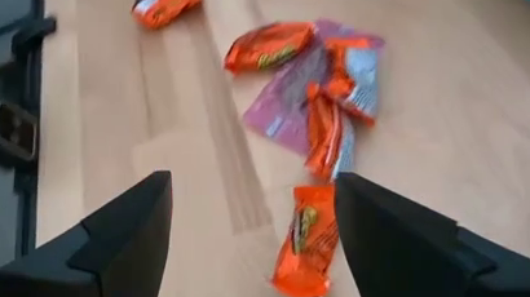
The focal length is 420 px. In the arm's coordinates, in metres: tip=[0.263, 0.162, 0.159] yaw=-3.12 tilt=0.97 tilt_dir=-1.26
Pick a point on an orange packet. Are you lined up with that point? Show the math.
Orange packet: pixel (308, 251)
Where the gripper would land if lowered vertically: (347, 287)
Error right in the picture: about -0.016 m
Error up in the picture: about 0.016 m
Picture right, in the arm's axes = (cos(yaw), sin(yaw)) = (cos(-3.12), sin(-3.12)) = (-1.000, -0.022)
Picture up, in the arm's axes = (-sin(yaw), cos(yaw)) = (0.022, -1.000)
Move = error right * picture right + error up * picture up = -0.016 * (-1.000, -0.022) + 0.016 * (0.022, -1.000) = (0.016, -0.016) m
New position = tip + move = (0.263, 0.162) + (0.016, -0.016) = (0.279, 0.146) m
Distance to move = sqrt(0.016^2 + (-0.016)^2) = 0.023 m
Lined up (within 0.02 m)? 0.023 >= 0.02, so no
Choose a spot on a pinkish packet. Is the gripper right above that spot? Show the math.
Pinkish packet: pixel (275, 114)
Where the gripper would land if lowered vertically: (347, 287)
Error right in the picture: about -0.033 m
Error up in the picture: about 0.123 m
Picture right, in the arm's axes = (cos(yaw), sin(yaw)) = (cos(-3.12), sin(-3.12)) = (-1.000, -0.022)
Picture up, in the arm's axes = (-sin(yaw), cos(yaw)) = (0.022, -1.000)
Move = error right * picture right + error up * picture up = -0.033 * (-1.000, -0.022) + 0.123 * (0.022, -1.000) = (0.036, -0.122) m
New position = tip + move = (0.263, 0.162) + (0.036, -0.122) = (0.299, 0.040) m
Distance to move = sqrt(0.036^2 + (-0.122)^2) = 0.127 m
Lined up (within 0.02 m)? 0.127 >= 0.02, so no
